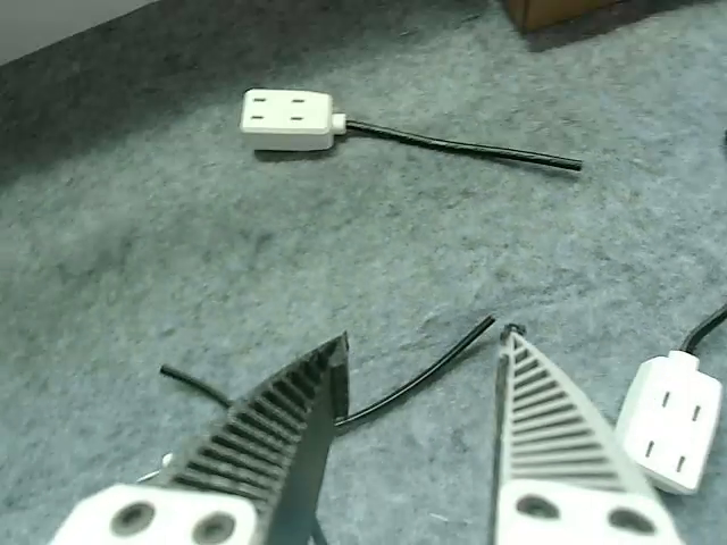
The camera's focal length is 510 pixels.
How far does the camera sit from point (33,82)? Roughly is fine.
=> About 35 cm.
Say the depth of point (652,274). Roughly is fine.
=> About 24 cm.
How much distance separates the camera from point (667,400)? Roughly is fine.
=> About 21 cm.
